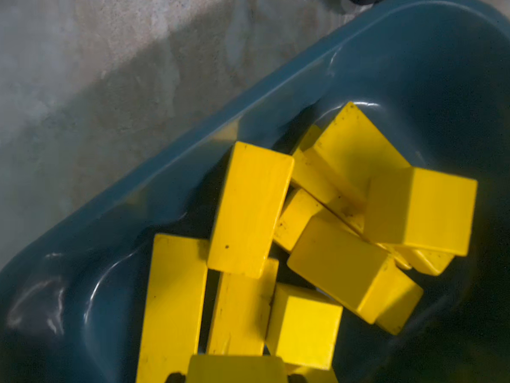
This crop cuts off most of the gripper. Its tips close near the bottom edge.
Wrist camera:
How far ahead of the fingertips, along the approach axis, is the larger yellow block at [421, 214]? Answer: approx. 4.5 centimeters
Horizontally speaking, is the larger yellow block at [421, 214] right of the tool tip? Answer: yes
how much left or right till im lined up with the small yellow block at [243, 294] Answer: 0.6 centimeters right
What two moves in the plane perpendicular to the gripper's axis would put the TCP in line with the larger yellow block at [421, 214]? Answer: 7.9 centimeters right, 3.5 centimeters up
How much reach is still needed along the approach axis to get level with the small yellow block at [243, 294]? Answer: approx. 5.5 centimeters
